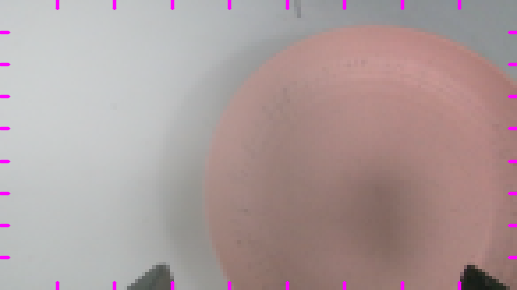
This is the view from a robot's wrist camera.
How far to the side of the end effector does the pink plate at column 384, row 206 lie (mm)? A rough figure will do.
61 right
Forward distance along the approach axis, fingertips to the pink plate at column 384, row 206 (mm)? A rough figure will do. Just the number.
118
